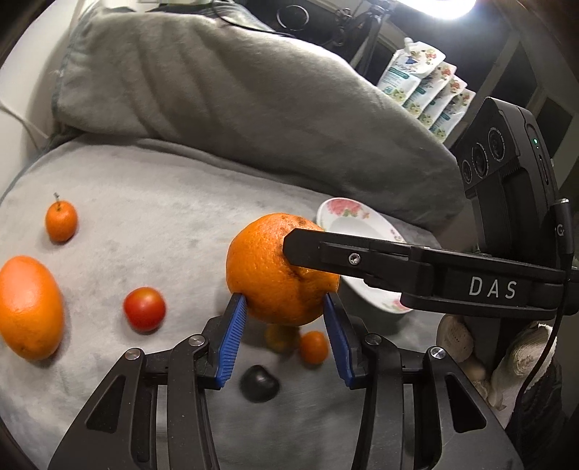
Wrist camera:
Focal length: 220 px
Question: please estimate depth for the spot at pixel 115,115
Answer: 19.4 cm

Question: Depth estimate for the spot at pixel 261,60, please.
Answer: 18.8 cm

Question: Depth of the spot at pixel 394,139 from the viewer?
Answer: 29.1 cm

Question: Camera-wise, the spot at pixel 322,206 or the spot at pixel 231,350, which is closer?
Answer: the spot at pixel 231,350

